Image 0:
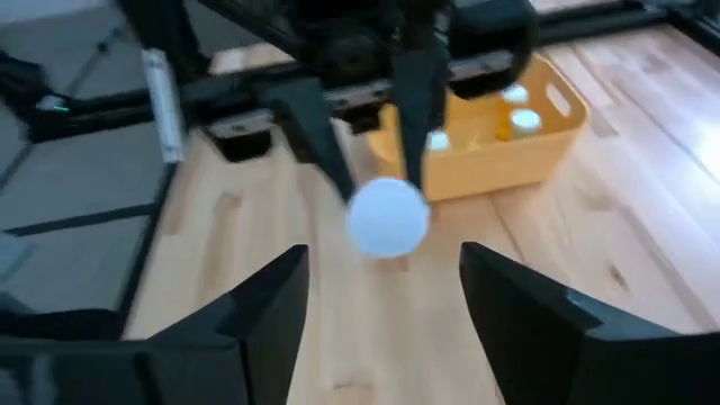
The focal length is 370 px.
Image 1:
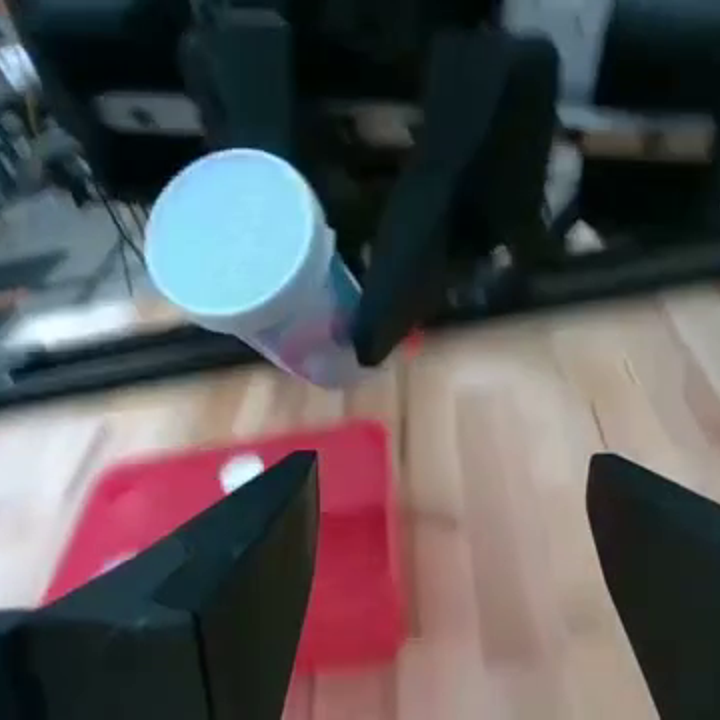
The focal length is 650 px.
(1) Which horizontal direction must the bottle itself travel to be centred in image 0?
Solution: left
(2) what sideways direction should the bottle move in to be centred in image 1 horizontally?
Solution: right
